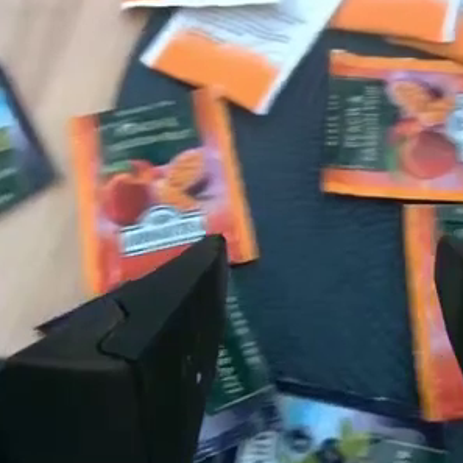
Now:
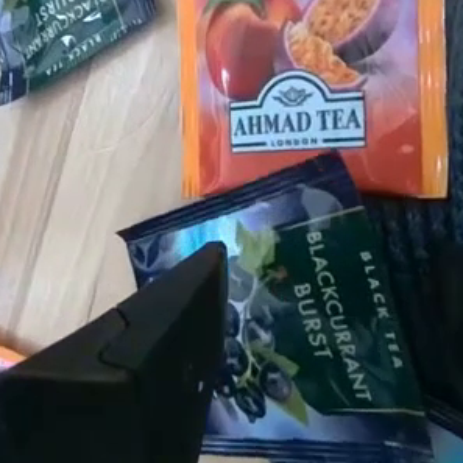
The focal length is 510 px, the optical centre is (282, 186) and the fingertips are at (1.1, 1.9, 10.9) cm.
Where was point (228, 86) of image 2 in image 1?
[117, 219]
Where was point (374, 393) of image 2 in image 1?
[245, 384]
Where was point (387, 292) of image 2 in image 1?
[246, 317]
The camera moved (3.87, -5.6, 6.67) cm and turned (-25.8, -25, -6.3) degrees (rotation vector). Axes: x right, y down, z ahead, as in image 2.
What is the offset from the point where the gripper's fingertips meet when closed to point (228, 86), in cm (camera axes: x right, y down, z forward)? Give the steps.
In image 1: (117, 219)
Lens distortion: small
Without the rotation = (117, 219) rotated by (25.8, 25, 6.3) degrees = (356, -28)
Shift in x = 356 - 228 = 128 px
Pixels from centre = 356 - 282 = 74 px
Depth = (focal length * move right - pixels from centre * move ahead) / shift = (510 * 3.87 - 74 * 6.67) / 128 = (1973.7 - 493.58) / 128 = 1480.12 / 128 = 11.6 cm
Right of the camera = (x - centre x) * depth / focal length = (228 - 282) * 11.6 / 510 = -1.2 cm
Down from the camera = (y - centre y) * depth / focal length = (86 - 186) * 11.6 / 510 = -2.3 cm
Offset = (right, down, depth) - fingertips = (-1.2, -2.3, 11.6) - (1.1, 1.9, 10.9) = (-2.3, -4.2, 0.7) cm
Between the fingers? no
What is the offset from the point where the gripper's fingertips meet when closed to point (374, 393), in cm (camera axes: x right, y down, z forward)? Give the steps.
In image 1: (245, 384)
Lens distortion: small
Without the rotation = (245, 384) rotated by (25.8, 25, 6.3) degrees = (465, 154)
Shift in y = 154 - 393 = -239 px
Pixels from centre = 154 - 186 = -32 px
Depth = (focal length * move down - pixels from centre * move ahead) / shift = (510 * (-5.6) - (-32) * 6.67) / (-239) = (-2856 - (-213.44)) / (-239) = -2642.56 / (-239) = 11.1 cm
Right of the camera = (x - centre x) * depth / focal length = (374 - 282) * 11.1 / 510 = 2.0 cm
Down from the camera = (y - centre y) * depth / focal length = (393 - 186) * 11.1 / 510 = 4.5 cm
Offset = (right, down, depth) - fingertips = (2.0, 4.5, 11.1) - (1.1, 1.9, 10.9) = (0.9, 2.6, 0.2) cm
Between the fingers? no
